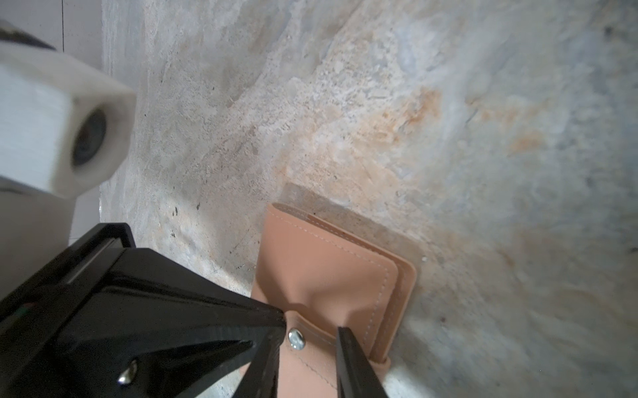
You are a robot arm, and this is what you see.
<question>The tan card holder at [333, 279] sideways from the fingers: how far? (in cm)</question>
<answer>Should be 1.4 cm to the right.</answer>
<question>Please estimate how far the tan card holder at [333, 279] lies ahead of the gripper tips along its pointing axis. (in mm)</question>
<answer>That'd be 21 mm.</answer>
